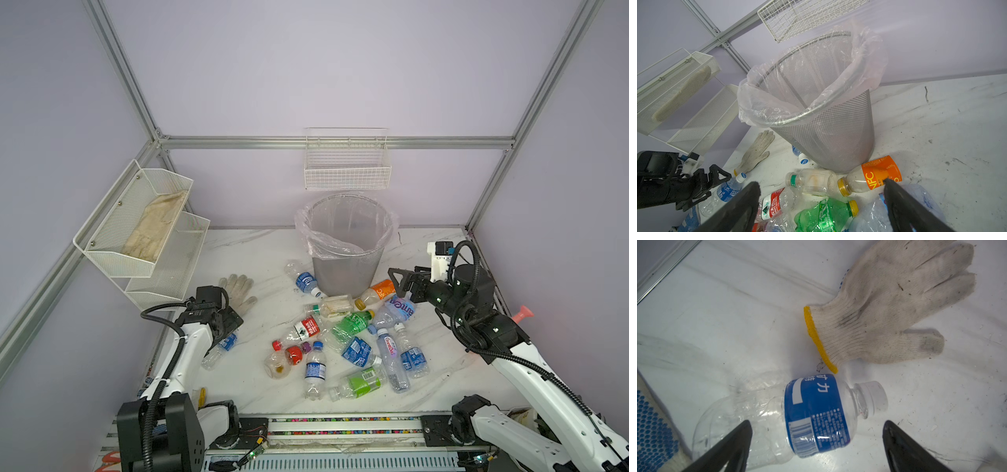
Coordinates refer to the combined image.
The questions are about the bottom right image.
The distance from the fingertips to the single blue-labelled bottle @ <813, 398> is 0.02 m.
